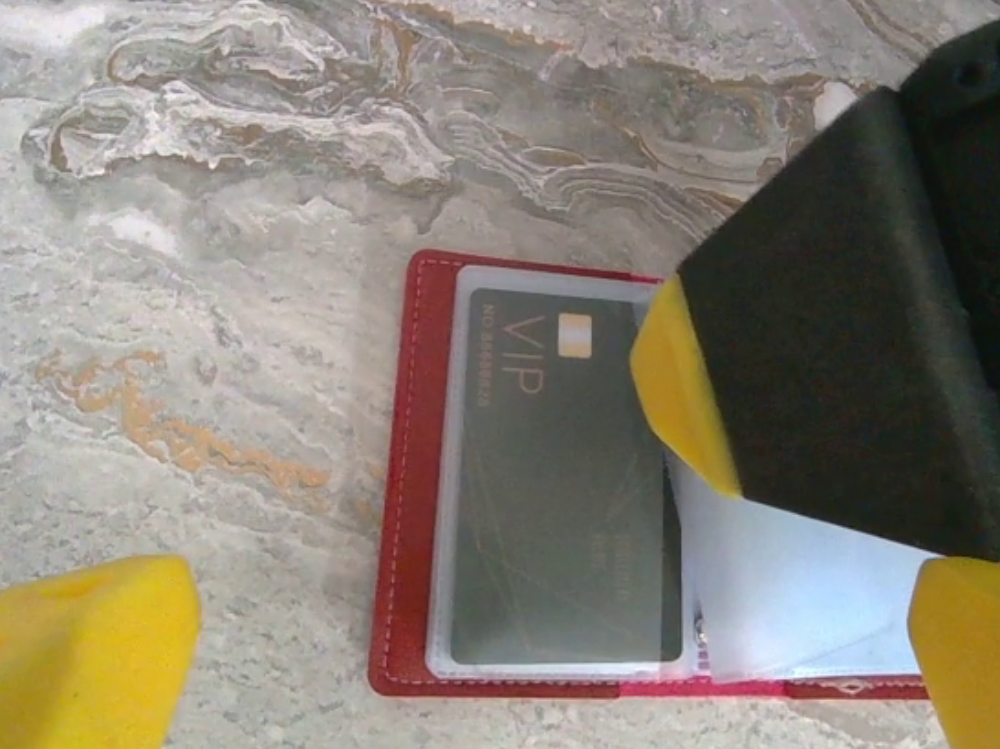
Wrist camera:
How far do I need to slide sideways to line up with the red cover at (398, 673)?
Left 3.5 centimeters
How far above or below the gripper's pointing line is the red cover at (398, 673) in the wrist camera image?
Down 6.8 centimeters
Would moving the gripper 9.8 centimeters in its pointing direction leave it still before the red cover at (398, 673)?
No
